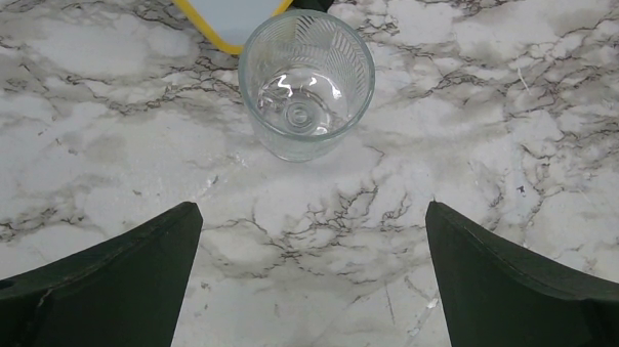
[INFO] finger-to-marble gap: 28.9 centimeters
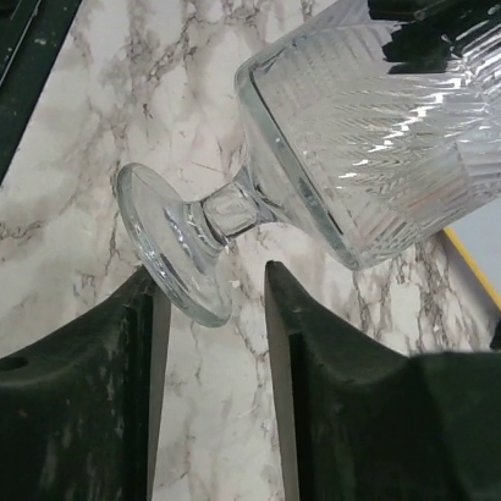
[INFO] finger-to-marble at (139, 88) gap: 27.8 centimeters
